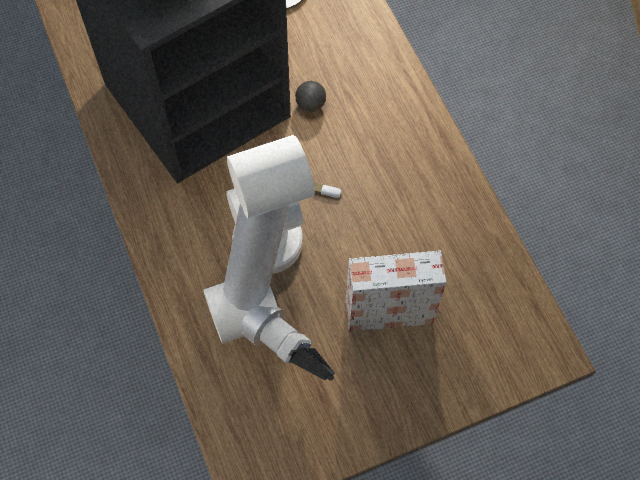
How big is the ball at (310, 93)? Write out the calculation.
Physical size ≈ 6.3 cm
Edge pixels: (310, 81), (310, 111)
Size in the image = 111 − 81 = 30 px
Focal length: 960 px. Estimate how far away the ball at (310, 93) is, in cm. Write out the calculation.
Depth = focal length × physical size ÷ size in the image = 960 × 6.3 ÷ 30 = 201.6 cm
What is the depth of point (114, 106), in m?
2.078
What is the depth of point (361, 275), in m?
1.682
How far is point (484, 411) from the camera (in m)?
1.793
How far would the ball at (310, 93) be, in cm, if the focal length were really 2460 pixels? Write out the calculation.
Depth = focal length × physical size ÷ size in the image = 2460 × 6.3 ÷ 30 = 516.6 cm
